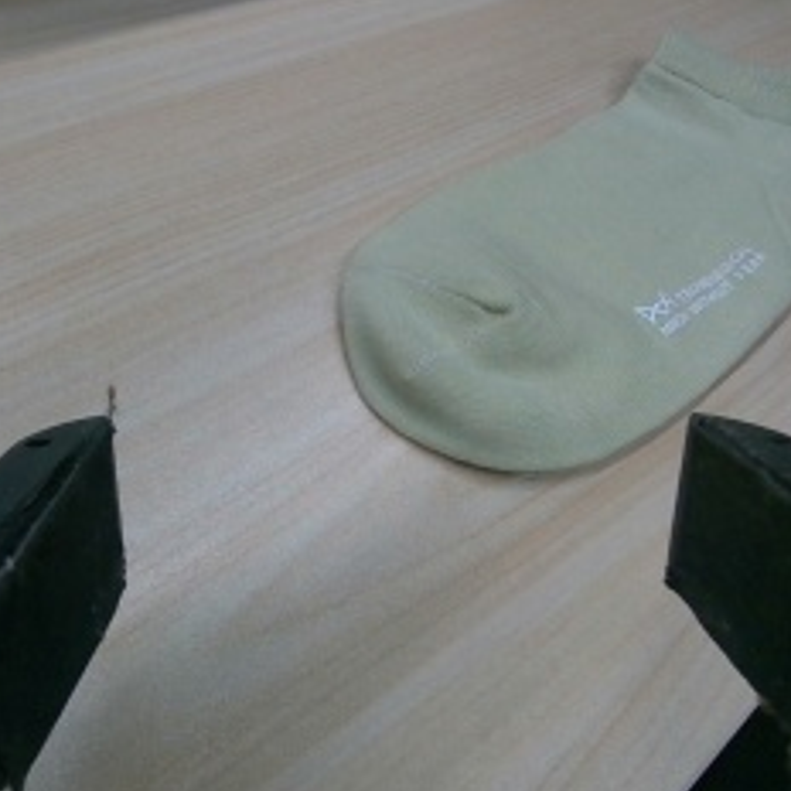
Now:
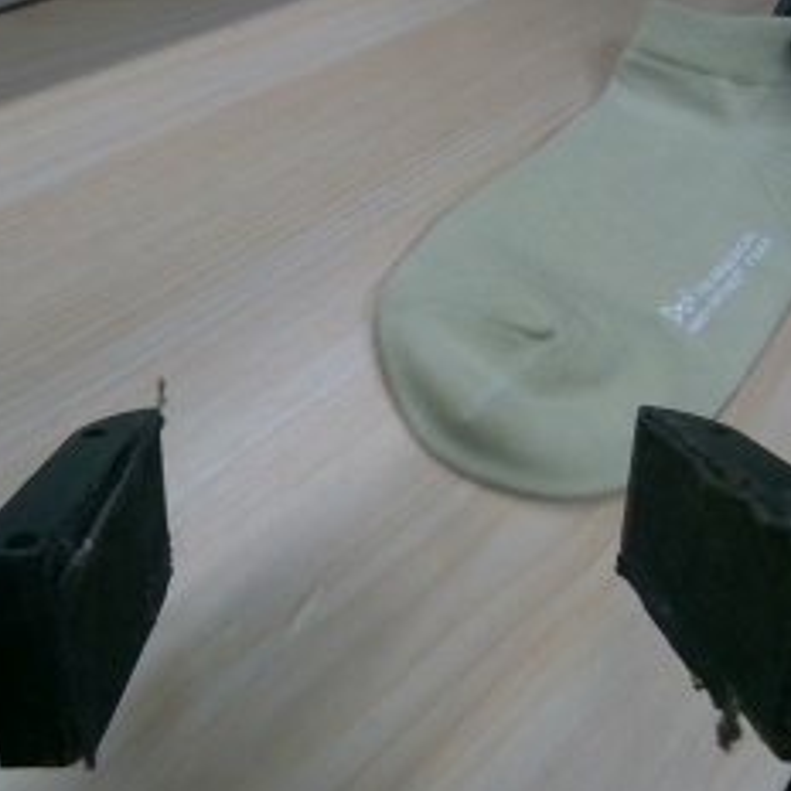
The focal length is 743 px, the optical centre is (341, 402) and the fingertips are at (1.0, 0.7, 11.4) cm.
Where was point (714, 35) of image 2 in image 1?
[728, 70]
